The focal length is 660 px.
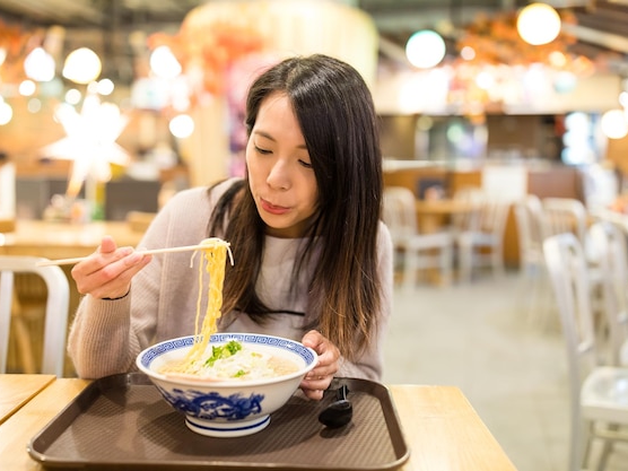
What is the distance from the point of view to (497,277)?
8.28 m

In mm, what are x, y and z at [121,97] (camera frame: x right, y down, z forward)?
(-4576, -3273, 15714)

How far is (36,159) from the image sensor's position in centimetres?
1264

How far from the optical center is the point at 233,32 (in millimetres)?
6264

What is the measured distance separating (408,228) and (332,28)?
2354mm

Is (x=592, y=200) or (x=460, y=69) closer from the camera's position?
(x=592, y=200)

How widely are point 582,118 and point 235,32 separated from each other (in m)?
9.38

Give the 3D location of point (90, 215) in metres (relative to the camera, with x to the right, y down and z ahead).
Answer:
(-1.50, -0.14, 4.44)

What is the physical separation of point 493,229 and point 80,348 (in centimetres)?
776

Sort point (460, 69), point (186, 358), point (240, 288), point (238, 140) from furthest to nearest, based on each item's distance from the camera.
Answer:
point (460, 69) → point (238, 140) → point (240, 288) → point (186, 358)

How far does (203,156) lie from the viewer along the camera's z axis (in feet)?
23.9

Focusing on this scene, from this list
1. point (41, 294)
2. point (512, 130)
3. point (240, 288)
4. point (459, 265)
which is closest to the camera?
point (240, 288)

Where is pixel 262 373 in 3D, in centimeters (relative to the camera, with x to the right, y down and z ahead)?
(-8, 21, 101)

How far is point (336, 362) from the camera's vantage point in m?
1.22

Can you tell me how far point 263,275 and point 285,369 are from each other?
1.57 ft

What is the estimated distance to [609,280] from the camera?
2679 mm

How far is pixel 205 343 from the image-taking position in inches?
43.4

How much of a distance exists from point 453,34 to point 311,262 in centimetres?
1080

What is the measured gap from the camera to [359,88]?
1359 mm

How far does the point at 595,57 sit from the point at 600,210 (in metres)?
7.34

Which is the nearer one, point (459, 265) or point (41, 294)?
point (41, 294)

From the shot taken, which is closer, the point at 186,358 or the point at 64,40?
the point at 186,358

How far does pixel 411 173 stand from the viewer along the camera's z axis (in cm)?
899
